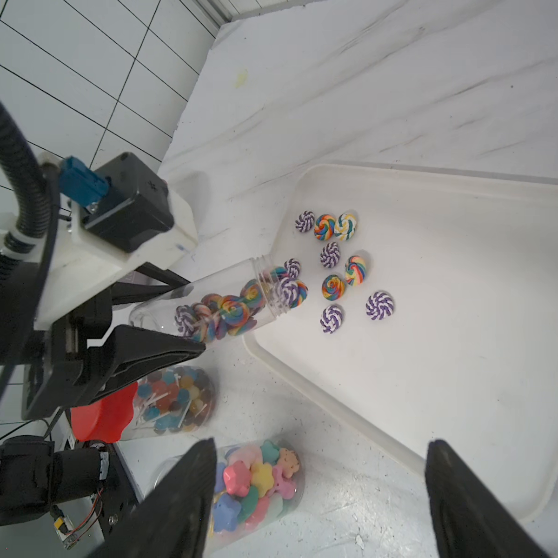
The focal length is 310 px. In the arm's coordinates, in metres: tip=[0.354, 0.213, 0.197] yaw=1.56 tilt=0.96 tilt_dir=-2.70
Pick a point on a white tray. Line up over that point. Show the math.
White tray: pixel (489, 339)
Going straight down, the gripper lands at: (445, 428)
Gap right in the image ≈ 0.040 m
Gap up in the image ≈ 0.059 m
Image right, in the arm's axes = (cos(yaw), sin(yaw)) = (cos(1.56), sin(1.56)) = (0.011, 1.000)
Image up, in the arm's axes = (-sin(yaw), cos(yaw)) = (-1.000, 0.011)
Move = gap right * image right + gap up * image up = 0.040 * (0.011, 1.000) + 0.059 * (-1.000, 0.011) = (-0.059, 0.041) m
New position = tip + move = (0.354, 0.213) + (-0.059, 0.041) = (0.295, 0.254) m
Length of the move = sqrt((-0.059)^2 + 0.041^2) = 0.072 m
Already lined up (within 0.02 m)? 0.072 >= 0.02, so no
